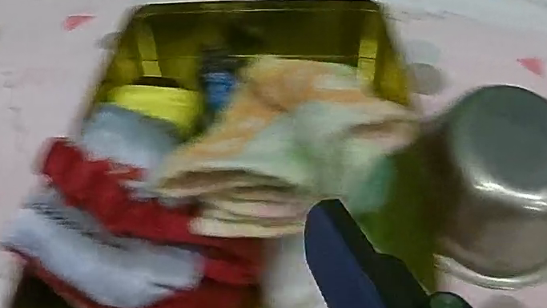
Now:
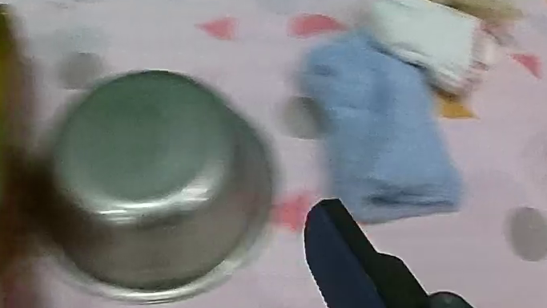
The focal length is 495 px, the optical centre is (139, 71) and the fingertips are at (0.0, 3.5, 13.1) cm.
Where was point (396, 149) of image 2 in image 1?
out of view
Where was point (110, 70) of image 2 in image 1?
[455, 83]
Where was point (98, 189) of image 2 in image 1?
[493, 178]
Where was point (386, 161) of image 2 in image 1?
out of view
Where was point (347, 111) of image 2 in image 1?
out of view
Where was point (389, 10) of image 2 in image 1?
out of view
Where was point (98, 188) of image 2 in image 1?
[493, 177]
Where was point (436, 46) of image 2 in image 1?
out of view
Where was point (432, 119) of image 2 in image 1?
out of view
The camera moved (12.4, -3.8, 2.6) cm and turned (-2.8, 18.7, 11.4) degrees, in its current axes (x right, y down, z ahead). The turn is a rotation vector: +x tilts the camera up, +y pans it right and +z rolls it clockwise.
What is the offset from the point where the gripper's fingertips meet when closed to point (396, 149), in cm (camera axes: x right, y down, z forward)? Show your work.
In image 1: out of view, so can't triangulate
Depth by eye ~ 21.1 cm
Right of the camera ~ 12.3 cm
Down from the camera ~ 3.7 cm
From the fingertips = (right, down, depth) - fingertips = (12.3, 3.7, 21.1) - (0.0, 3.5, 13.1) = (12.3, 0.2, 8.0) cm
Between the fingers? no
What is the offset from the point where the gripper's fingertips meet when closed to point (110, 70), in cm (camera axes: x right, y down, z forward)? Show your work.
In image 1: (455, 83)
Lens distortion: too large to triangulate
Depth by eye ~ 31.3 cm
Right of the camera = (x - centre x) * depth / focal length = (110 - 139) * 31.3 / 495 = -1.8 cm
Down from the camera = (y - centre y) * depth / focal length = (70 - 71) * 31.3 / 495 = -0.1 cm
From the fingertips = (right, down, depth) - fingertips = (-1.8, -0.1, 31.3) - (0.0, 3.5, 13.1) = (-1.8, -3.6, 18.2) cm
Between the fingers? no
